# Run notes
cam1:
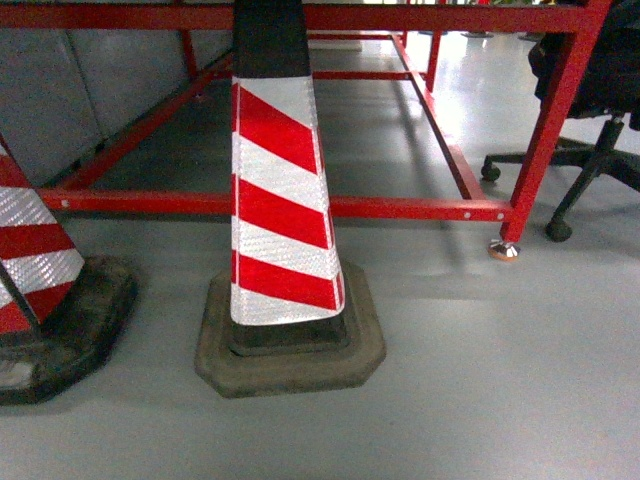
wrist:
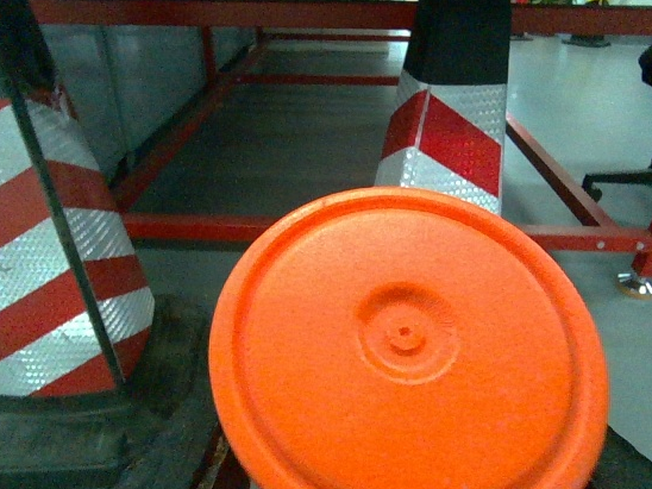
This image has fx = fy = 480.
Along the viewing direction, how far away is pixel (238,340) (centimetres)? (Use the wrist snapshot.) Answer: 6.4 cm
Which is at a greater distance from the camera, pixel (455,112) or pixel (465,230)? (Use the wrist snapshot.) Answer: pixel (455,112)
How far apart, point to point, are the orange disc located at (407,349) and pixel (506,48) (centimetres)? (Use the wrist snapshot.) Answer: 58.0 cm
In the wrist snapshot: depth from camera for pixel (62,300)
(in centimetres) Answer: 61.2 cm
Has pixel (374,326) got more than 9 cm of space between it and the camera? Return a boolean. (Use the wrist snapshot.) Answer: false
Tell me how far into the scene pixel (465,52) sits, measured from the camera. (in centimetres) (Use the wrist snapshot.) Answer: 54.2 cm
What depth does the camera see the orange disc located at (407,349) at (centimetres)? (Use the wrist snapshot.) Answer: 6.4 cm
